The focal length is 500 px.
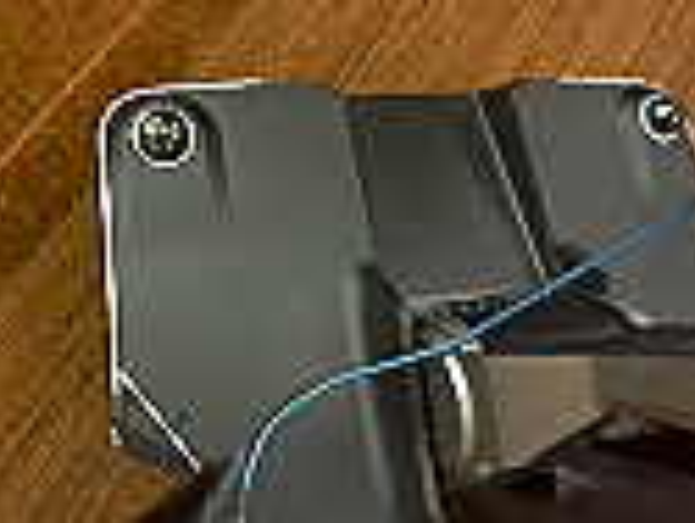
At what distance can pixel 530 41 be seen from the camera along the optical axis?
0.925 m

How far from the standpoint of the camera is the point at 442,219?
52.5cm

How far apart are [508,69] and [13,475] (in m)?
0.971

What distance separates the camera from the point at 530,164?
0.540 meters

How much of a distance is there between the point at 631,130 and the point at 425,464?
0.445 meters

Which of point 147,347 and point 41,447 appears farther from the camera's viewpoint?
point 41,447

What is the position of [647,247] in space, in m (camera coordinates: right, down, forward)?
(0.315, -0.015, 0.556)

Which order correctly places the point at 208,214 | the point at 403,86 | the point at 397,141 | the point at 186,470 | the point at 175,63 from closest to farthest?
the point at 186,470 → the point at 208,214 → the point at 397,141 → the point at 175,63 → the point at 403,86

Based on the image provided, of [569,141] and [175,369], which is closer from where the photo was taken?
[175,369]

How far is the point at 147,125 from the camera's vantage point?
412 mm

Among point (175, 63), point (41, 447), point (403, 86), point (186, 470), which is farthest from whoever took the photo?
point (403, 86)

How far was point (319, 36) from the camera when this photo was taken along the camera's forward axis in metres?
0.801

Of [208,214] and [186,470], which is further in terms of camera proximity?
[208,214]

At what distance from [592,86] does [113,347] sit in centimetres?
56.6

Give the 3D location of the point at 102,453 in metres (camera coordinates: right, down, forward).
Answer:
(-0.315, 0.247, 0.627)

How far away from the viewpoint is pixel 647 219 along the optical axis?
56.9cm

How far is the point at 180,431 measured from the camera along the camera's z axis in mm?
376

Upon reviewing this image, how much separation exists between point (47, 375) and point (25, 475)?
12.4cm

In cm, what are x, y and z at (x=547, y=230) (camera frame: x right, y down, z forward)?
(20.2, -3.1, 52.8)

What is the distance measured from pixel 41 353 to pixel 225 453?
1.295 feet

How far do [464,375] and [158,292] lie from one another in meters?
0.242

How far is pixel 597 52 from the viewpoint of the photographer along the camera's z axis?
0.971m

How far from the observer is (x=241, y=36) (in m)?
0.766
